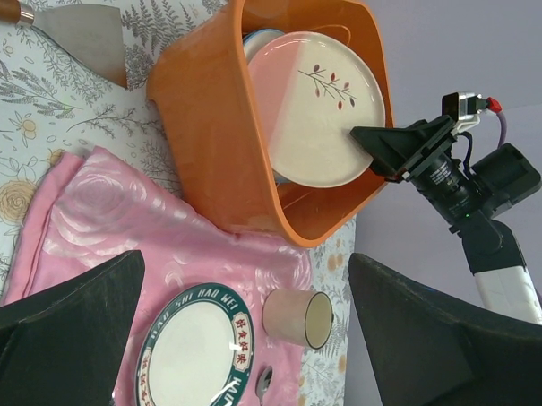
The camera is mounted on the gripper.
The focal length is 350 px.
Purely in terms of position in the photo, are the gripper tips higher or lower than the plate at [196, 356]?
In the photo, the gripper tips appear higher than the plate at [196, 356].

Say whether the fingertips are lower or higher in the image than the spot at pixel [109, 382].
The fingertips are higher in the image.

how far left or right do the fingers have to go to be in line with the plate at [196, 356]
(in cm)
Roughly 6.7 cm left for the plate at [196, 356].

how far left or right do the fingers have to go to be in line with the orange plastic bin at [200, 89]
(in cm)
Roughly 4.8 cm left for the orange plastic bin at [200, 89].

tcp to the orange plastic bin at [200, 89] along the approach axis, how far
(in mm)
237 mm or so.

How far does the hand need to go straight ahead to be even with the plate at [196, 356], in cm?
Close to 7.3 cm.

